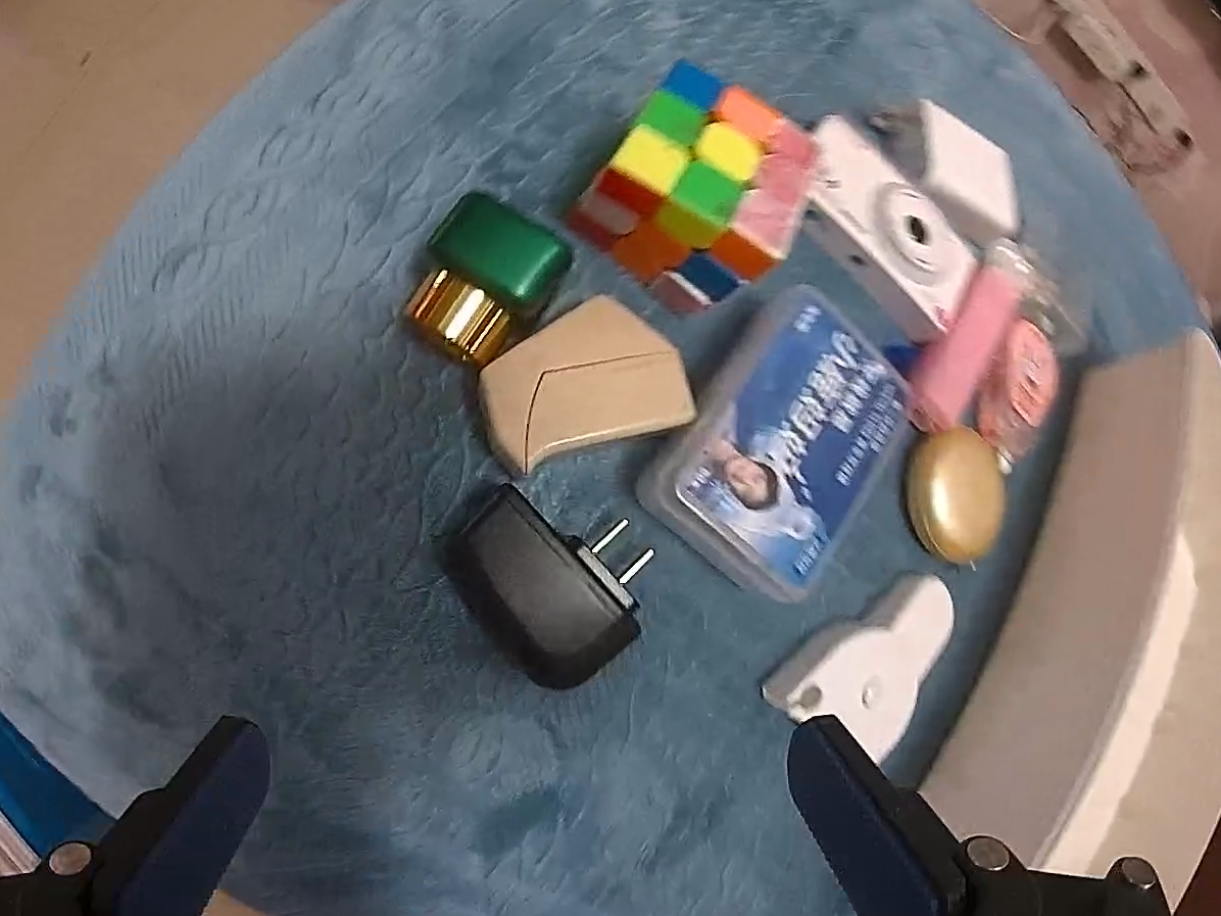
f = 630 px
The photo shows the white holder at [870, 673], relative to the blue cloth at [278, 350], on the right.
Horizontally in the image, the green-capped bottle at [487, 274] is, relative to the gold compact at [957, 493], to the left.
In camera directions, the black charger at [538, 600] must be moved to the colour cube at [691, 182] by 0.05 metres to the right, 0.13 metres up and 0.03 metres back.
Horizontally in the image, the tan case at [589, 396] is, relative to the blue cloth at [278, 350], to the right.
